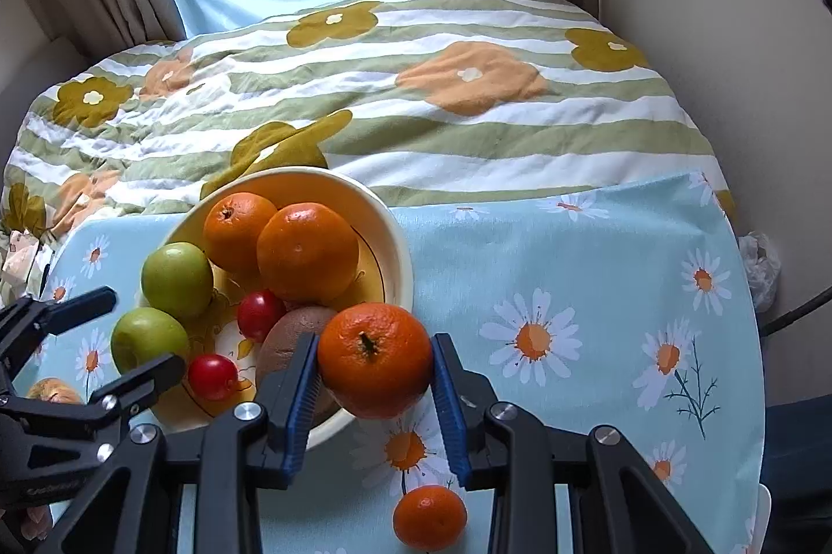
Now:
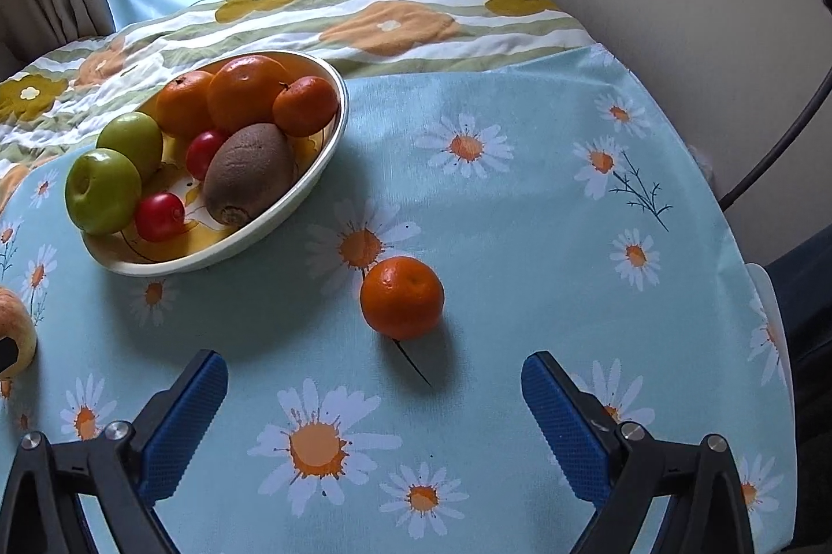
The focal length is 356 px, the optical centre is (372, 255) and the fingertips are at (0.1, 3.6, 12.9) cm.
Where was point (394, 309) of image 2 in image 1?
[422, 534]
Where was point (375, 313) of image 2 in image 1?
[405, 529]
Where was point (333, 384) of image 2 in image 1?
out of view
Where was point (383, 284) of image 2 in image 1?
[418, 508]
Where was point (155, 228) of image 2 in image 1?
[209, 394]
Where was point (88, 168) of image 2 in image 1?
[133, 339]
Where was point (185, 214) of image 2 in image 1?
[238, 373]
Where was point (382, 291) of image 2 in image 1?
[416, 513]
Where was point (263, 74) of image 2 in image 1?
[318, 247]
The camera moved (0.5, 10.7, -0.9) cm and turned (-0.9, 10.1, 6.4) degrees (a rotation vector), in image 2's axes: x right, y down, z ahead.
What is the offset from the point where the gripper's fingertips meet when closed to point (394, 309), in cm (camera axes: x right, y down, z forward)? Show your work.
Same point in image 1: (422, 534)
Lens distortion: too large to triangulate
Estimated depth ≈ 14.2 cm
Right of the camera = (x - centre x) * depth / focal length = (394 - 372) * 14.2 / 356 = 0.9 cm
Down from the camera = (y - centre y) * depth / focal length = (309 - 255) * 14.2 / 356 = 2.2 cm
From the fingertips = (right, down, depth) - fingertips = (0.9, 2.2, 14.2) - (0.1, 3.6, 12.9) = (0.8, -1.4, 1.3) cm
If I closed now, would that point be between the fingertips? no
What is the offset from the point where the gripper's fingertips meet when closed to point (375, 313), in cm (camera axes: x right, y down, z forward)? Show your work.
Same point in image 1: (405, 529)
Lens distortion: too large to triangulate
Estimated depth ≈ 14.5 cm
Right of the camera = (x - centre x) * depth / focal length = (375 - 372) * 14.5 / 356 = 0.1 cm
Down from the camera = (y - centre y) * depth / focal length = (313 - 255) * 14.5 / 356 = 2.4 cm
From the fingertips = (right, down, depth) - fingertips = (0.1, 2.4, 14.5) - (0.1, 3.6, 12.9) = (0.0, -1.2, 1.6) cm
If I closed now, would that point be between the fingertips? no
